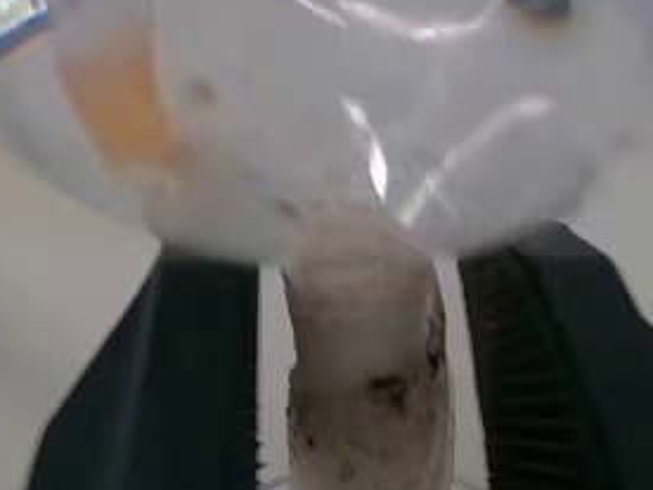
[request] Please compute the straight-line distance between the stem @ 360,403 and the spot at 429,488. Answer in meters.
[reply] 0.012 meters
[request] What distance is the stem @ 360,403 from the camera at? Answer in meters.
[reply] 0.083 meters
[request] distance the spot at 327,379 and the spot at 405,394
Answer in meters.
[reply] 0.007 meters
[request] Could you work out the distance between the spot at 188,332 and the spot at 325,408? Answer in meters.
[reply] 0.020 meters
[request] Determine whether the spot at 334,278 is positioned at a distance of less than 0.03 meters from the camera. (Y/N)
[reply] N
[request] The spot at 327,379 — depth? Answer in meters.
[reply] 0.082 meters
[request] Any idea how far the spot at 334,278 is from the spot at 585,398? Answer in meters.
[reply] 0.020 meters
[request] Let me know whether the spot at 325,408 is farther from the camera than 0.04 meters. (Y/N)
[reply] Y
